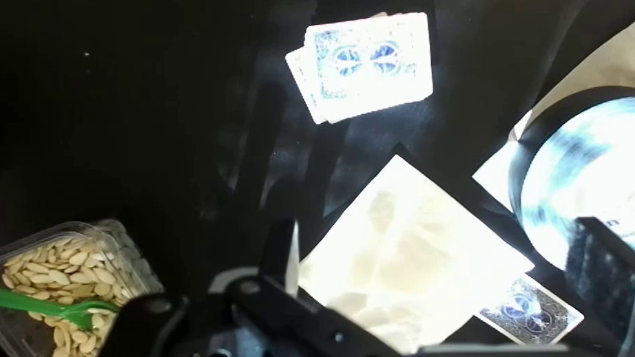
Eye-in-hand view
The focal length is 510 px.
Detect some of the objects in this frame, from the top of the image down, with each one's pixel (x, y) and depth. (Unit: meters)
blue playing card: [358, 67]; 0.415 m
large white paper: [405, 261]; 0.468 m
blue playing card: [527, 312]; 0.484 m

